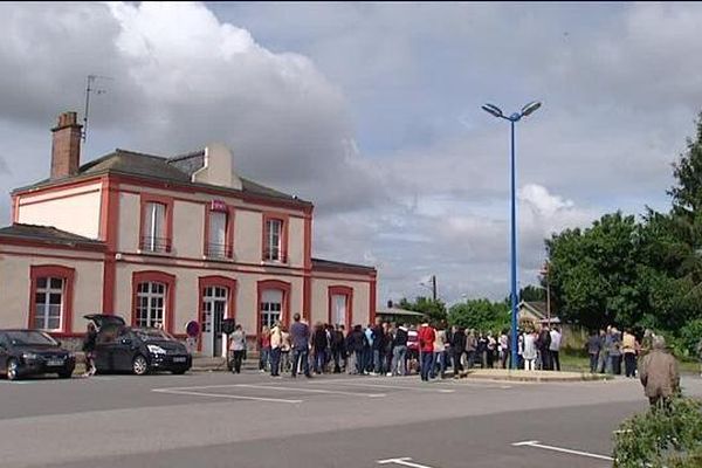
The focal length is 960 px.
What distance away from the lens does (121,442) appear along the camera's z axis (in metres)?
12.0

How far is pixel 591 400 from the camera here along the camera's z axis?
19.8 meters

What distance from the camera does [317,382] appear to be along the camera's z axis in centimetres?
2464

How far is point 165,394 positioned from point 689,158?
46.2 metres

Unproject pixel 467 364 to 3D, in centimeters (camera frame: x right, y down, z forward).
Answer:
(389, 436, 3206)

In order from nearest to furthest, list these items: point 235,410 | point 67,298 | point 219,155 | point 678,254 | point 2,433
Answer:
point 2,433, point 235,410, point 67,298, point 219,155, point 678,254

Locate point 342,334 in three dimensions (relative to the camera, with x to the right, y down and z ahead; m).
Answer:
(-0.27, 3.11, 29.86)

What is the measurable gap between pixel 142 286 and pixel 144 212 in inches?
115

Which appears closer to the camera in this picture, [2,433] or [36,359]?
[2,433]

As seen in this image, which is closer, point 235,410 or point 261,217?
point 235,410

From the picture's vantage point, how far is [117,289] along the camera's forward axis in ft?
121

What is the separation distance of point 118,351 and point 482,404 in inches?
557

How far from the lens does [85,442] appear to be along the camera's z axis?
39.1 ft

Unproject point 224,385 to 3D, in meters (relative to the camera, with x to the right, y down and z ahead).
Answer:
(-3.04, 3.62, 22.95)

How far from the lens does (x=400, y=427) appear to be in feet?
46.6

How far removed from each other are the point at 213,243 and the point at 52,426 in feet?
89.2

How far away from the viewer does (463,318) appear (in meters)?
78.0

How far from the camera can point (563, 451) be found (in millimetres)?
12180

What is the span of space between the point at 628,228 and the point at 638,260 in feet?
6.92

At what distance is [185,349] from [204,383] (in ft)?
17.4

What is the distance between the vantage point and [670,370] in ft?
43.4

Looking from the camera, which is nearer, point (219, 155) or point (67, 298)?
point (67, 298)

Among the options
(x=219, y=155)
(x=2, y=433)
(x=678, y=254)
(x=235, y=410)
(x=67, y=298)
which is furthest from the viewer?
(x=678, y=254)
